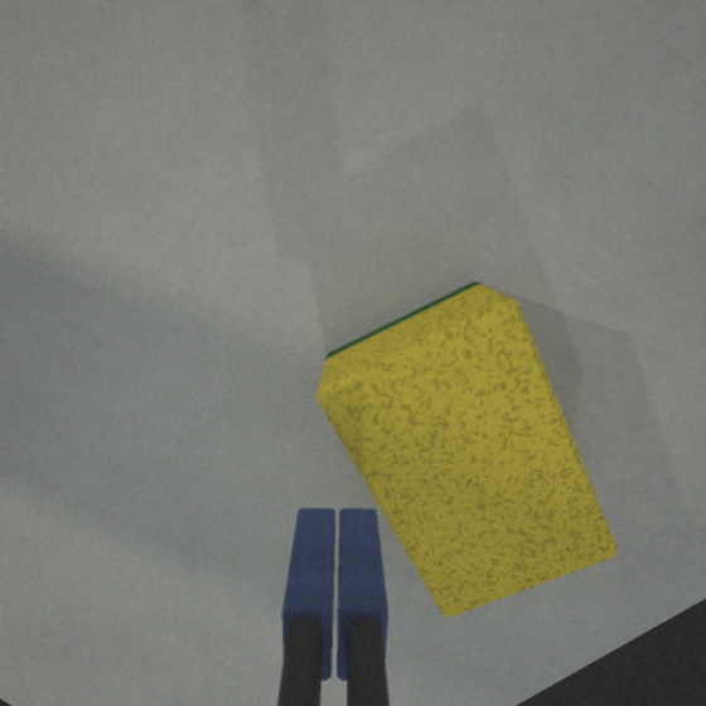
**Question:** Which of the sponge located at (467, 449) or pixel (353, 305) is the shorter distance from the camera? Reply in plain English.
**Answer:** When the sponge located at (467, 449) and pixel (353, 305) are compared by distance to the camera, the closer is the sponge located at (467, 449).

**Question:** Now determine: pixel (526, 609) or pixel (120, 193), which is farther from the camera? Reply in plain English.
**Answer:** As for pixel (526, 609) and pixel (120, 193), the farther away is pixel (526, 609).

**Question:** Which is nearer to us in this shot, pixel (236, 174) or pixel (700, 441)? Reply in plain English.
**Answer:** Of pixel (236, 174) and pixel (700, 441), the camera is closer to pixel (236, 174).

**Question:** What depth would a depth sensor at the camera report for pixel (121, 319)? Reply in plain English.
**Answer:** The depth at pixel (121, 319) is 160 mm.

